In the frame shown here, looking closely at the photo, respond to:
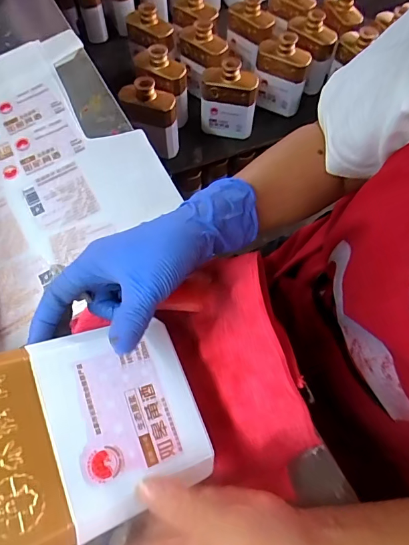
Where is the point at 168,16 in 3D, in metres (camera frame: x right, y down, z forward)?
(-0.087, -0.621, 0.991)

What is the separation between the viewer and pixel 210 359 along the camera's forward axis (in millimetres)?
303

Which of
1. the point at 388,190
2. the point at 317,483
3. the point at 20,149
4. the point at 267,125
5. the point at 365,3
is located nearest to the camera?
the point at 388,190

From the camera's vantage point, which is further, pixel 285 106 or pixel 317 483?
pixel 285 106

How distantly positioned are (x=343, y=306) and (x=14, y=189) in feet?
1.20

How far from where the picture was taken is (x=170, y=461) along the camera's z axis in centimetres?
24.1

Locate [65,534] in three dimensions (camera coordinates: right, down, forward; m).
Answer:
(-0.069, 0.131, 0.204)

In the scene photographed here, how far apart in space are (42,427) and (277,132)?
0.85m

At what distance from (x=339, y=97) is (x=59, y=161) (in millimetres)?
303

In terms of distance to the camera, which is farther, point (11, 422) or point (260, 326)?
point (260, 326)

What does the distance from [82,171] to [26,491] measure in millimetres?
339

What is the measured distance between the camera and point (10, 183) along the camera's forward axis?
452 mm

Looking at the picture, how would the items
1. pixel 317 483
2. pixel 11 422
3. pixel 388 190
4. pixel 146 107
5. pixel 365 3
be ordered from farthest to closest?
pixel 365 3, pixel 146 107, pixel 317 483, pixel 388 190, pixel 11 422

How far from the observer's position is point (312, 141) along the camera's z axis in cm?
36.9

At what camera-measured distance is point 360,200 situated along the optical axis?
331 millimetres

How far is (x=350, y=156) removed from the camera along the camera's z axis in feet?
1.13

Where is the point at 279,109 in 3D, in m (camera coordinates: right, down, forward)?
(0.174, -0.380, 0.954)

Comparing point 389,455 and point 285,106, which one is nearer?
point 389,455

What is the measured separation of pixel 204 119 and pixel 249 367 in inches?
27.96

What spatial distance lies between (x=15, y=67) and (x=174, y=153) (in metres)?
0.39

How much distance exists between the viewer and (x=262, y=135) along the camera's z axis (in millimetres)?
916

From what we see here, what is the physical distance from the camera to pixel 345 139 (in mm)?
340

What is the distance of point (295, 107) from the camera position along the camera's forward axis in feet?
3.06
